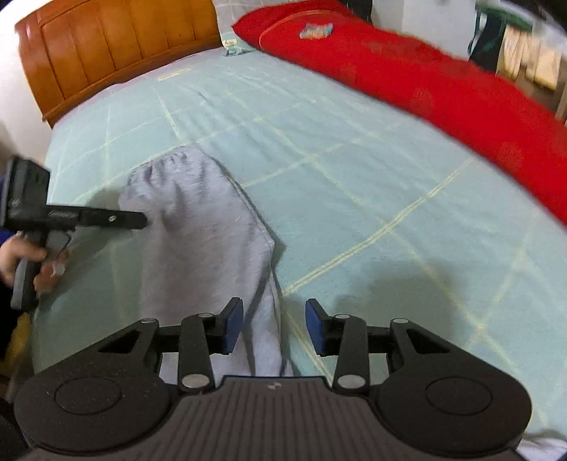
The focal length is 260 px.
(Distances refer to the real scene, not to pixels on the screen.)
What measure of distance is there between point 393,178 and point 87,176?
553 mm

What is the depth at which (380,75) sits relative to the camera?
1.583 feet

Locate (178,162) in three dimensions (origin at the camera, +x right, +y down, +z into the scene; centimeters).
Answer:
(-15.6, -13.8, 40.0)

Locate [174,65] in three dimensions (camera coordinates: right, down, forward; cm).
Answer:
(-40.8, -74.4, 85.2)

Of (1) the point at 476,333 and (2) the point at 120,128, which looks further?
(2) the point at 120,128

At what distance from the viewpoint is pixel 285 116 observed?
481 millimetres

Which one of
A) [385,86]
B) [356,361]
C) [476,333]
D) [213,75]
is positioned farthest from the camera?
[213,75]

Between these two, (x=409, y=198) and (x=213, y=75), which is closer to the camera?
(x=409, y=198)

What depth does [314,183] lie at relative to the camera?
0.36m

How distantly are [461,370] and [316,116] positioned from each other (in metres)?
0.51

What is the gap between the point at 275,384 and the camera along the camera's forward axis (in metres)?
0.06

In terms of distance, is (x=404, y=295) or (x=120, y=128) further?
(x=120, y=128)

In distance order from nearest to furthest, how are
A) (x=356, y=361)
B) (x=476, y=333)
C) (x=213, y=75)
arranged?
(x=356, y=361), (x=476, y=333), (x=213, y=75)

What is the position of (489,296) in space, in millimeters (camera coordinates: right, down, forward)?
(253, 57, 240)

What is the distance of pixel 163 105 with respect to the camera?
0.58 m

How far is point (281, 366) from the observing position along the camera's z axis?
0.22 m

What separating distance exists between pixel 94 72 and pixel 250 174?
1.03 meters

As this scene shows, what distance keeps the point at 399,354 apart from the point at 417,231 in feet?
0.90

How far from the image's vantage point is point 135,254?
0.994 feet

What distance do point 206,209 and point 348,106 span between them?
0.39 metres

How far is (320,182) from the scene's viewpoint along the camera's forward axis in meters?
0.36

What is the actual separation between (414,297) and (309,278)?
117 mm

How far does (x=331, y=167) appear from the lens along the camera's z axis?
38.3 centimetres
